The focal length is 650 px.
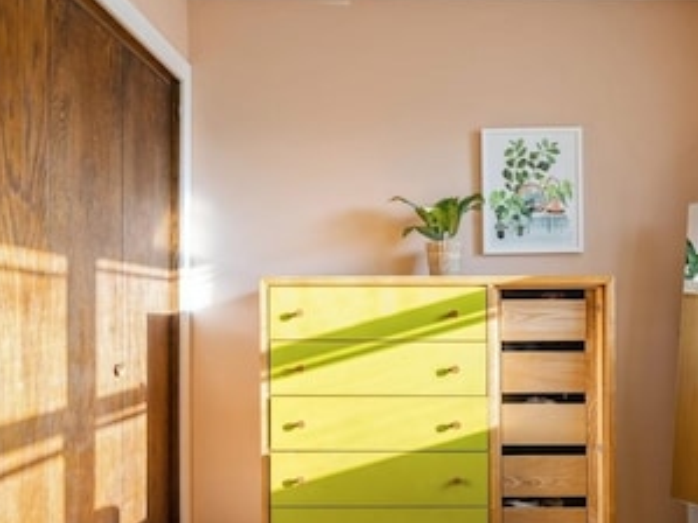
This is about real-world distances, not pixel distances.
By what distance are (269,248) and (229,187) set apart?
31cm

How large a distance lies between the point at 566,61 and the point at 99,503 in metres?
2.50

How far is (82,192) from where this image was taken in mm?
2128

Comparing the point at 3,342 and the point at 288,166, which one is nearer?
the point at 3,342

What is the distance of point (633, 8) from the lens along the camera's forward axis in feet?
9.27

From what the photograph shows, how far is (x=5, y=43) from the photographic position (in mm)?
1775

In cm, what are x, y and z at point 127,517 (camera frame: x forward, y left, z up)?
(233, 78, -92)

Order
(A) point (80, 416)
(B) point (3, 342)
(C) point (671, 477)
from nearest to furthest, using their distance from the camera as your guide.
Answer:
(B) point (3, 342) → (A) point (80, 416) → (C) point (671, 477)

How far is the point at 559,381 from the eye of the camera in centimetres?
234

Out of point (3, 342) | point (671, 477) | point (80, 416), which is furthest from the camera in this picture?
point (671, 477)

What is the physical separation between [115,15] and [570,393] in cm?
205

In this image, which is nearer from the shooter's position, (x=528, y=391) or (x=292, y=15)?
(x=528, y=391)

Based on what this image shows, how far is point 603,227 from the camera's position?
2756 millimetres

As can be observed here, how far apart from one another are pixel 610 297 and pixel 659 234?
711 mm

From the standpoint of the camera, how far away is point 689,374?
94.6 inches

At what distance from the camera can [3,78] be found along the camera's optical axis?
1760 millimetres

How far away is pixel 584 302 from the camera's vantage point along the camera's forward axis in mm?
2363

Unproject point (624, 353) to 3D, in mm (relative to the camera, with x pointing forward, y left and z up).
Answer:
(2688, -1195, -400)

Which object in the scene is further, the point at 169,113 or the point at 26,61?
the point at 169,113

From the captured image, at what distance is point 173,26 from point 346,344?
1518mm

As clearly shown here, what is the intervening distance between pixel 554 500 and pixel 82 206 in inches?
75.5

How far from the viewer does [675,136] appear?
109 inches

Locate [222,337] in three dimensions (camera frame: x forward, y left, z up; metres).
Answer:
(2.88, 0.53, -0.34)
